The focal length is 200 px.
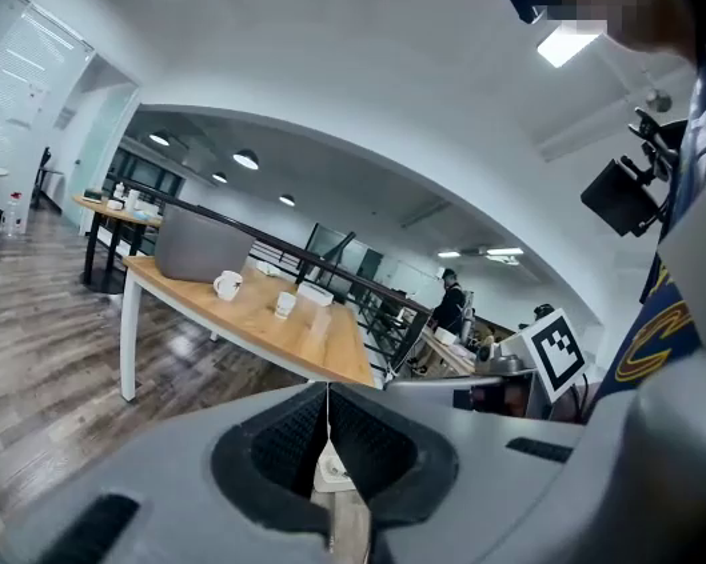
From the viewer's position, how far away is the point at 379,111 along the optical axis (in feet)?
5.623

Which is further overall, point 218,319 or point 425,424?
point 218,319

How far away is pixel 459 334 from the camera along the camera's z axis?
2589 mm

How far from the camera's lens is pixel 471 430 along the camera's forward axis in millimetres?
58

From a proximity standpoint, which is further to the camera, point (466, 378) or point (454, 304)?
point (454, 304)

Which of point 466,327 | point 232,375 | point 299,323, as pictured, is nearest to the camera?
point 299,323

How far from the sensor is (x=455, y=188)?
5.984 feet

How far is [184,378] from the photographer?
91.7cm

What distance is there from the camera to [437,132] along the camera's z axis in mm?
1790

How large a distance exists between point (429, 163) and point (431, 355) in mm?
2637

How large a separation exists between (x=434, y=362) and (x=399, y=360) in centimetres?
135.2

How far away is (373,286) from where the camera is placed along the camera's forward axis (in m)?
1.880

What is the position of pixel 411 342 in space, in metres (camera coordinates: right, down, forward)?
(0.602, 0.604, 1.984)

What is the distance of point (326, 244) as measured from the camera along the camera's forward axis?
7466 mm

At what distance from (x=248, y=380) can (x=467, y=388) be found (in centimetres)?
151.5

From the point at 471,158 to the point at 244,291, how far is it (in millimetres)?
2462

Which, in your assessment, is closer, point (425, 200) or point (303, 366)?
point (303, 366)

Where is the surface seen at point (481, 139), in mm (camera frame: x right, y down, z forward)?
(1487, -1586, 1837)

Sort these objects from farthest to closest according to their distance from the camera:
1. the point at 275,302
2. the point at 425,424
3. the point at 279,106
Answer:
1. the point at 279,106
2. the point at 275,302
3. the point at 425,424

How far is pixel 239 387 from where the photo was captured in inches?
44.51

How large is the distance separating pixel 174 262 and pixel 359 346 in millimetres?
786

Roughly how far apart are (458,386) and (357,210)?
685.0 centimetres

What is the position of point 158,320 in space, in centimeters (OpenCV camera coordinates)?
(-159.5, 32.6, 119.3)
